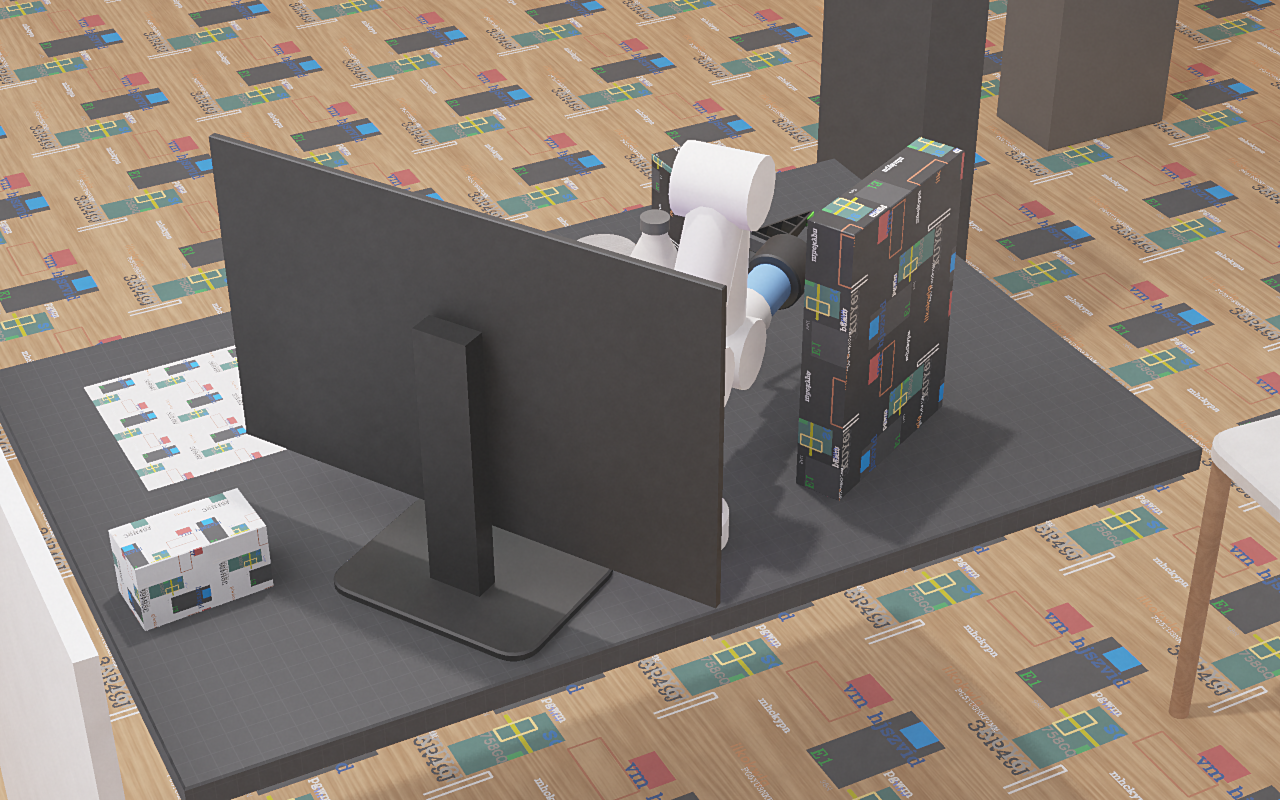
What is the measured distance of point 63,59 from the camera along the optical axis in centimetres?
482.8

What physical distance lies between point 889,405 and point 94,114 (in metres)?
2.897

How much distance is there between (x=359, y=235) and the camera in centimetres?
186.8

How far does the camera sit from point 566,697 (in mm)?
3071

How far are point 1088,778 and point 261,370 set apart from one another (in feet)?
4.665

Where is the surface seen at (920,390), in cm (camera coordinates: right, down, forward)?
(28.2, -1.0, 218.8)

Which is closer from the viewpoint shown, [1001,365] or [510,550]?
[510,550]

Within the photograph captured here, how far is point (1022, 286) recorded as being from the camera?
4.000 metres

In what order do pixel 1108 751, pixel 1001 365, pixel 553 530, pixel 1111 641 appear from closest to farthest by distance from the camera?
pixel 553 530
pixel 1001 365
pixel 1108 751
pixel 1111 641

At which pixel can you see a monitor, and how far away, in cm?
[478,395], 187.1 cm

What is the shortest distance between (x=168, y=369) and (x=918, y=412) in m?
0.791

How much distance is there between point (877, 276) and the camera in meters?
2.017

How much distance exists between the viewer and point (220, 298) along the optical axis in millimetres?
3976

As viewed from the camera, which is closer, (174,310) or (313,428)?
(313,428)

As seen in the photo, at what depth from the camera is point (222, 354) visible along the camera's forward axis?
233.7cm

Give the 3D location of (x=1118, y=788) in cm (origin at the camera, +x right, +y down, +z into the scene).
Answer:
(64.0, 52.0, 291.6)

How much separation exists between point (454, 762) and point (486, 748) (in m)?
0.050

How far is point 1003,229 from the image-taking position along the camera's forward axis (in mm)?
4177
